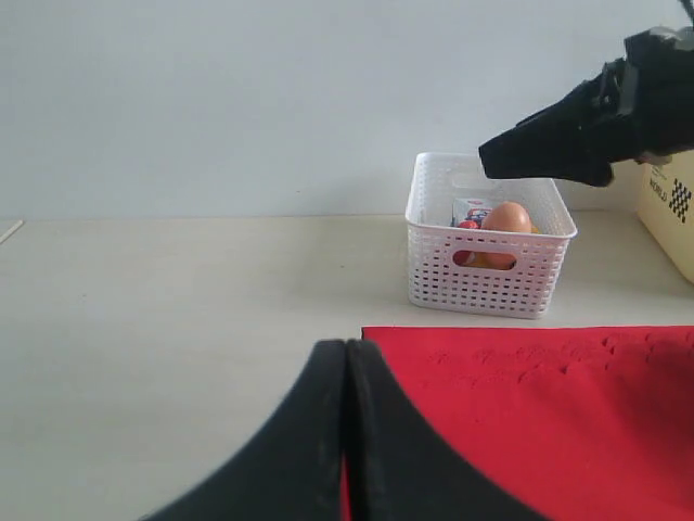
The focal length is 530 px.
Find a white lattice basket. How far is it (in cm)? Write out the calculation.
Pixel: (518, 292)
Endpoints: (408, 226), (566, 247)
Size in pixels = √((566 - 408)² + (247 - 226)²) = 159 px
True size ≈ 13.4 cm
Depth = focal length · true size / size in pixels = 530 · 13.4 / 159 = 44.7 cm
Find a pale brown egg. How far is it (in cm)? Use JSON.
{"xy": [510, 216], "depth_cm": 51.9}
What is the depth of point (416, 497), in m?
0.06
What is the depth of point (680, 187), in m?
0.56
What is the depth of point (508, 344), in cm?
45.3
